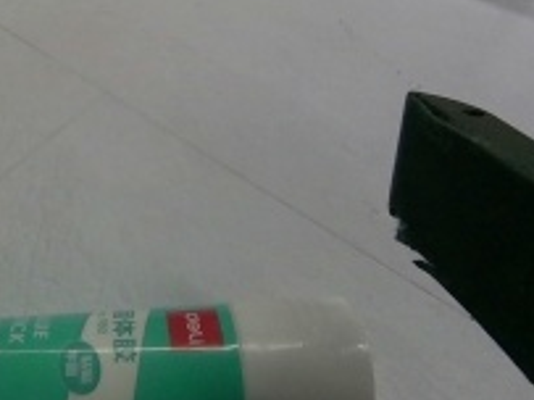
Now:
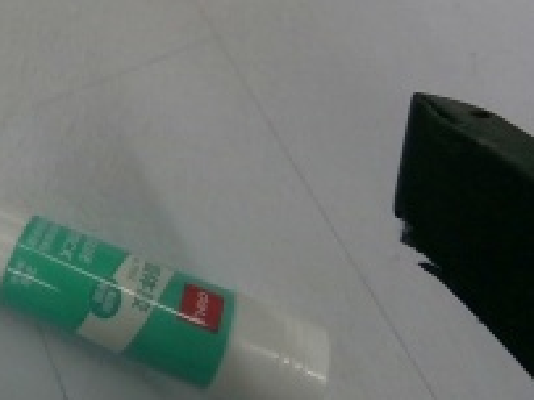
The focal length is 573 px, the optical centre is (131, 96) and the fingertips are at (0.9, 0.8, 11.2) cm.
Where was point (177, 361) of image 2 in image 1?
[193, 398]
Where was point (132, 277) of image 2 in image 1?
[103, 331]
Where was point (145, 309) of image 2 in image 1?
[132, 358]
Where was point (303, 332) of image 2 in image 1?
[318, 307]
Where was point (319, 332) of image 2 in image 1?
[334, 300]
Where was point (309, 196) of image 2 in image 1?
[261, 195]
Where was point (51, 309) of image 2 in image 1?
out of view
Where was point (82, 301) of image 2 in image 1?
[55, 383]
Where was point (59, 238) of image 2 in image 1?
[3, 327]
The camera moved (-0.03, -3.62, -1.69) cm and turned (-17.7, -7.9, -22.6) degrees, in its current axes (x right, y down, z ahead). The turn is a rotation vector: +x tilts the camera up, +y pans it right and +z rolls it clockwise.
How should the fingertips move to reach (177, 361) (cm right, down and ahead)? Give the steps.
Same point in image 1: (193, 398)
Lens distortion: small
Without the rotation = (193, 398) rotated by (17.7, 7.9, 22.6) degrees = (184, 219)
Disparity in y = 219 − 361 = -142 px
Pixels from centre = 219 − 96 = 123 px
Depth = (focal length × move down − pixels from centre × move ahead) ÷ disparity = (573 × (-3.62) − 123 × (-1.69)) ÷ (-142) = (-2074.26 − (-207.87)) ÷ (-142) = -1866.39 ÷ (-142) = 13.1 cm
Right of the camera = (x − centre x) × depth ÷ focal length = (177 − 131) × 13.1 ÷ 573 = 1.1 cm
Down from the camera = (y − centre y) × depth ÷ focal length = (361 − 96) × 13.1 ÷ 573 = 6.1 cm
Offset = (right, down, depth) − fingertips = (1.1, 6.1, 13.1) − (0.9, 0.8, 11.2) = (0.2, 5.3, 1.9) cm
Between the fingers? no
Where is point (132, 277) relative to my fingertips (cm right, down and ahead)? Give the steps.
Same point in image 1: (103, 331)
Lens distortion: small
Without the rotation = (103, 331) rotated by (17.7, 7.9, 22.6) degrees = (131, 134)
Disparity in y = 134 − 277 = -143 px
Pixels from centre = 134 − 96 = 38 px
Depth = (focal length × move down − pixels from centre × move ahead) ÷ disparity = (573 × (-3.62) − 38 × (-1.69)) ÷ (-143) = (-2074.26 − (-64.22)) ÷ (-143) = -2010.04 ÷ (-143) = 14.1 cm
Right of the camera = (x − centre x) × depth ÷ focal length = (132 − 131) × 14.1 ÷ 573 = 0.0 cm
Down from the camera = (y − centre y) × depth ÷ focal length = (277 − 96) × 14.1 ÷ 573 = 4.5 cm
Offset = (right, down, depth) − fingertips = (0.0, 4.5, 14.1) − (0.9, 0.8, 11.2) = (-0.9, 3.7, 2.9) cm
Between the fingers? no
